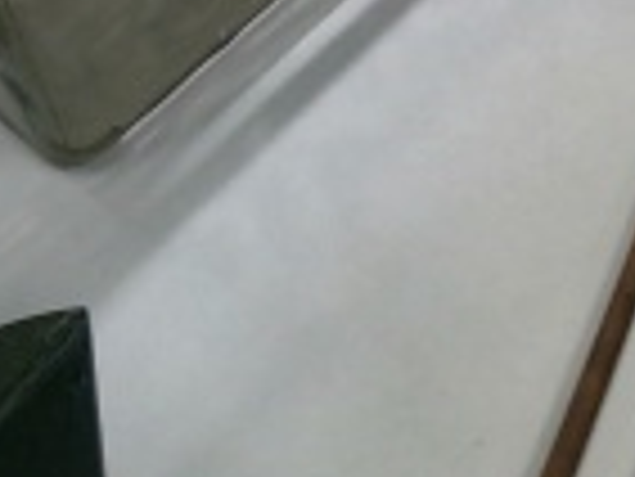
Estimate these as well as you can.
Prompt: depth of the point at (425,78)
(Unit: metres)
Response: 0.227 m

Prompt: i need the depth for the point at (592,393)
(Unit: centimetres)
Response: 19.4 cm

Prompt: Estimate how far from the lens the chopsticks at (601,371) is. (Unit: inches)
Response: 7.7 in

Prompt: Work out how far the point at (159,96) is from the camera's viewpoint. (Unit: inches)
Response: 8.6 in

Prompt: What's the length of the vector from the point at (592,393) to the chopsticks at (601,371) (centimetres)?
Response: 0.5 cm

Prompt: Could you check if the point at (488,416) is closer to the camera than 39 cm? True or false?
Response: true

